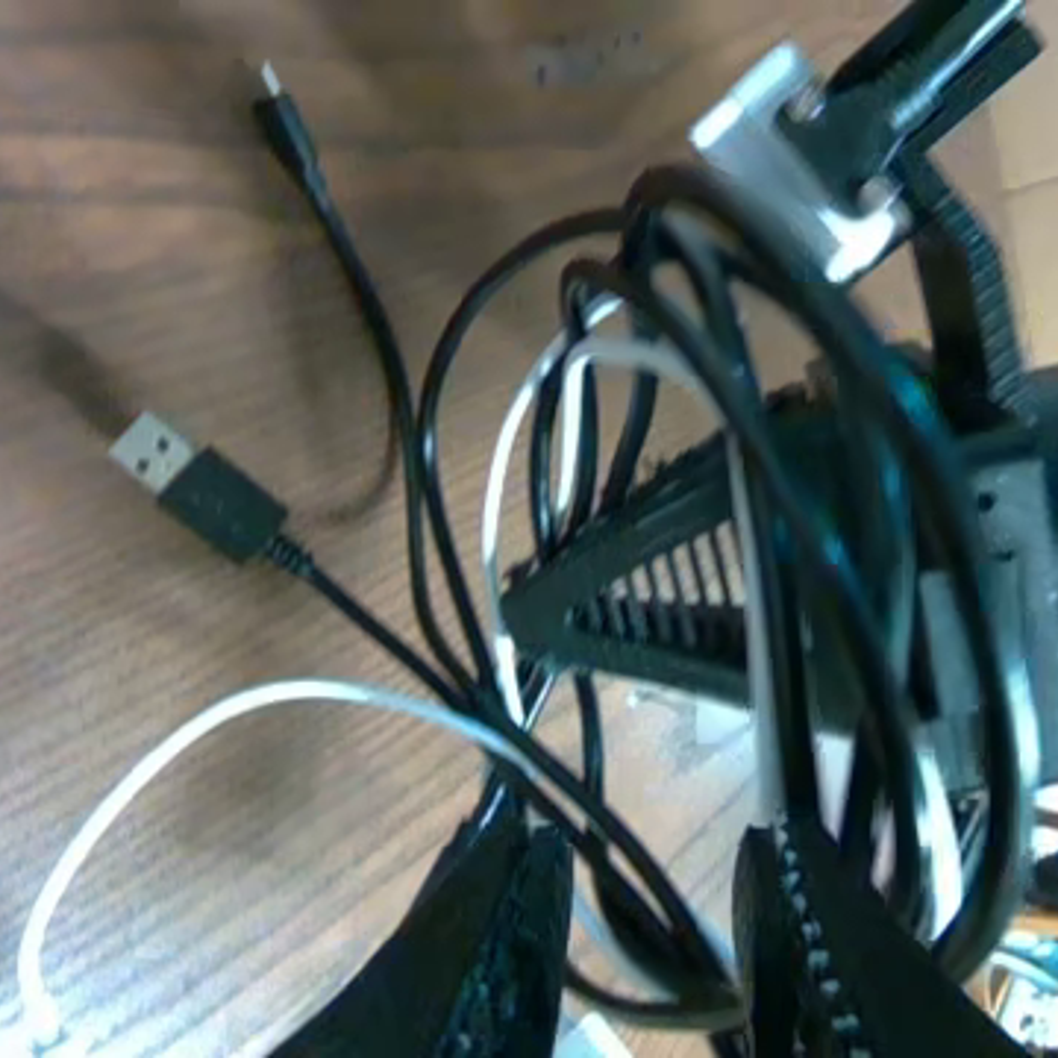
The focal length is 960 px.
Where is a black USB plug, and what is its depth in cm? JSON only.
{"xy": [195, 480], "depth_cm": 22.2}
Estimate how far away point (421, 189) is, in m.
0.29
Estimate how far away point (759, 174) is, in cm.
16.0
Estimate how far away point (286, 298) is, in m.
0.25
